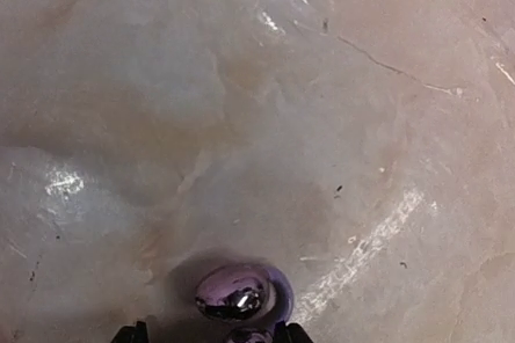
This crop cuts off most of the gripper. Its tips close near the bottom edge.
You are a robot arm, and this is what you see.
* **Vertical TCP aim correction toward the purple earbud seen at (244, 292) (wrist cam):** up
* **lateral correction for the purple earbud seen at (244, 292) (inches; positive means left):** -0.3
* **the purple earbud seen at (244, 292) approach depth from the jaw tips (inches):** 0.3
